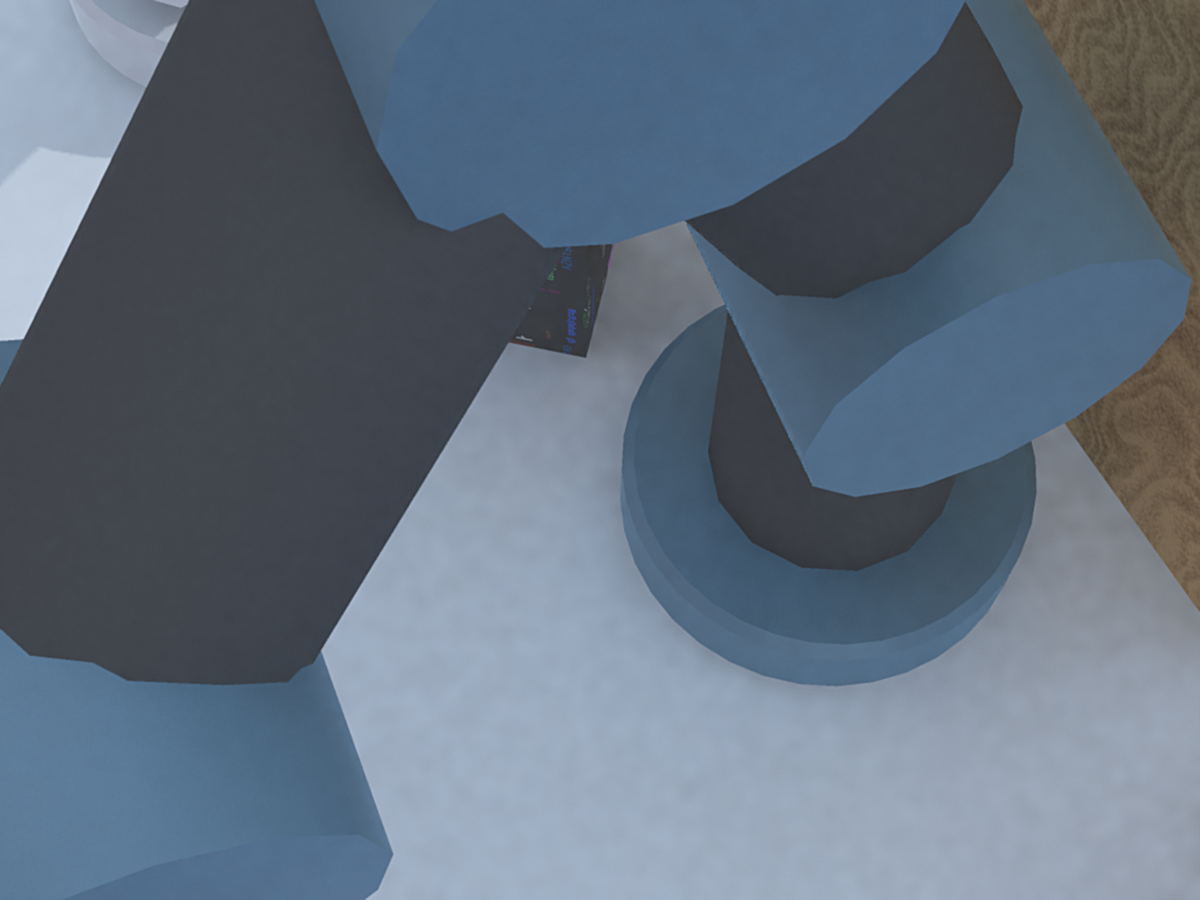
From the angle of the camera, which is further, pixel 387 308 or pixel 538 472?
pixel 538 472

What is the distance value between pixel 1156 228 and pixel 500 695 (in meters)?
0.29

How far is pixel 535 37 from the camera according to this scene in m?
0.31

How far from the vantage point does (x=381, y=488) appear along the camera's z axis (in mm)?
385

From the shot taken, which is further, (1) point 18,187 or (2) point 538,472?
(1) point 18,187

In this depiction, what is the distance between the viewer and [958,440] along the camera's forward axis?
541 mm

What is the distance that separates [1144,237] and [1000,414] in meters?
0.07

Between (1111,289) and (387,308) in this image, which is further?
(1111,289)

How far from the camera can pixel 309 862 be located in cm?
40.6

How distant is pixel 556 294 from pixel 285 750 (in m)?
0.33

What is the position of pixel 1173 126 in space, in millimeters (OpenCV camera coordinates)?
(167, -94, 579)

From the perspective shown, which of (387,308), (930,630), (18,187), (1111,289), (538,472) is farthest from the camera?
(18,187)

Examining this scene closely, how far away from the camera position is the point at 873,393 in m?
0.49

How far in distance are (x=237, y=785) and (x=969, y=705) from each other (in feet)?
1.18

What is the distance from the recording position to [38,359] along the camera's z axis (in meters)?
0.38

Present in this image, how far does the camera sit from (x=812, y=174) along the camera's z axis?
41.8 cm

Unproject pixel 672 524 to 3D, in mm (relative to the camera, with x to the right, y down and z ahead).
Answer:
(25, 25, 675)

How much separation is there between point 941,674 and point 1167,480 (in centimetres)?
10.2

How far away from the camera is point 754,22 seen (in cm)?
32.9

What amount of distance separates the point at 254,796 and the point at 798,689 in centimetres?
33.1

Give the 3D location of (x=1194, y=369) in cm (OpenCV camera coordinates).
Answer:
(18.8, -2.5, 63.0)

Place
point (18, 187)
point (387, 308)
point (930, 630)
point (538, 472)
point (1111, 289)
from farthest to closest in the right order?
1. point (18, 187)
2. point (538, 472)
3. point (930, 630)
4. point (1111, 289)
5. point (387, 308)

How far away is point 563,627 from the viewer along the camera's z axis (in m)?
0.70
